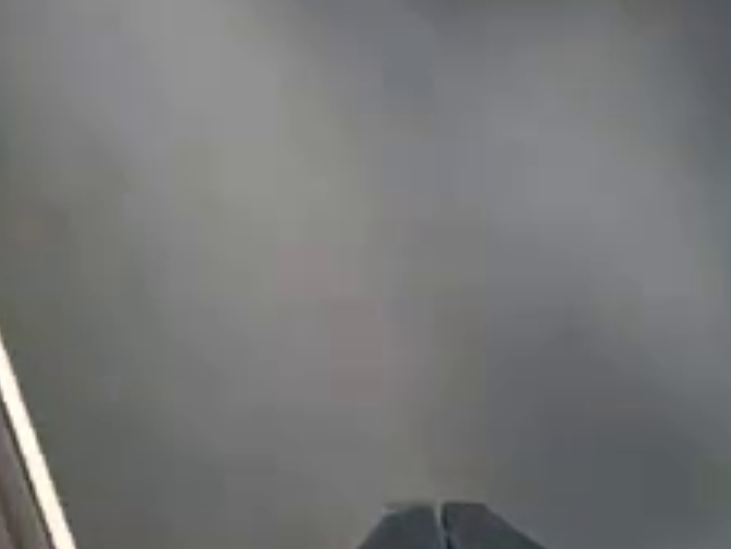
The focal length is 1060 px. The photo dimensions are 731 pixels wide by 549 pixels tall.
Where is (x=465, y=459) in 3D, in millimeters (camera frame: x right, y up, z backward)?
(26, -48, -274)

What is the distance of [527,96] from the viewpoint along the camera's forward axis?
279mm

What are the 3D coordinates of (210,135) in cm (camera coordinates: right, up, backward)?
(-4.3, 3.8, -30.0)

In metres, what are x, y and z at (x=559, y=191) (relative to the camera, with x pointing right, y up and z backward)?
(0.050, 0.021, -0.275)

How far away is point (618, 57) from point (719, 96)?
0.088ft

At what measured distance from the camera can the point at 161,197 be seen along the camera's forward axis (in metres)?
0.302

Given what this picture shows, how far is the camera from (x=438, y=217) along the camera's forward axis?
0.925ft

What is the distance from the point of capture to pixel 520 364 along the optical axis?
0.896ft

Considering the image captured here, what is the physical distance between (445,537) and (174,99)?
23.0cm

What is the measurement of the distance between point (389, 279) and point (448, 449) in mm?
47

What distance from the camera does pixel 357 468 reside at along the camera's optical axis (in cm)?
28.1

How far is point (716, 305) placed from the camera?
263 mm

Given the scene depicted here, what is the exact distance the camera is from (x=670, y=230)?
0.877ft

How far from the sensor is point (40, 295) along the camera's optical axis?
30.9cm

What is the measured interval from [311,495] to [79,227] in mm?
103

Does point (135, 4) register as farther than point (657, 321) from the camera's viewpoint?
Yes

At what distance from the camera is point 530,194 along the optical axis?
27.7 centimetres

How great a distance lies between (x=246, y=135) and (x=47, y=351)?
8.5 cm

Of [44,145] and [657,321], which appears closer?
[657,321]

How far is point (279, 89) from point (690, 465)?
0.482ft

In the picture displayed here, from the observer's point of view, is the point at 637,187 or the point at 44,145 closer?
the point at 637,187
